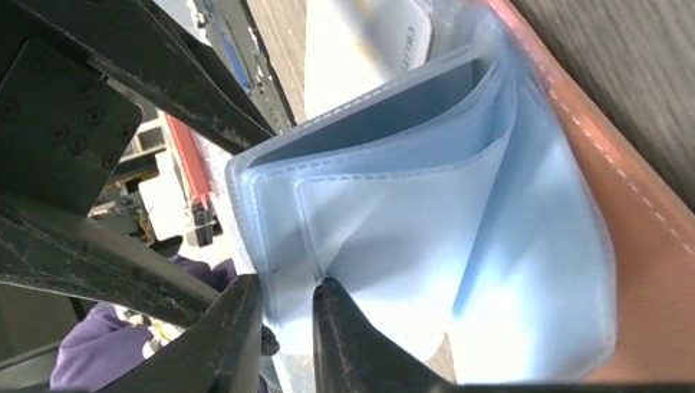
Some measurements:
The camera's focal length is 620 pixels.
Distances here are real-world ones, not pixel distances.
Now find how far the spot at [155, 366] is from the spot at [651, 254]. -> Looks like 8 cm.
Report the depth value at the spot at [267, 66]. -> That's 32 cm.
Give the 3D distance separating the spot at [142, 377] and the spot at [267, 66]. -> About 25 cm, straight-line.
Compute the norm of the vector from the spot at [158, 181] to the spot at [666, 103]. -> approx 107 cm
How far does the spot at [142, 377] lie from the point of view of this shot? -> Estimated at 8 cm.
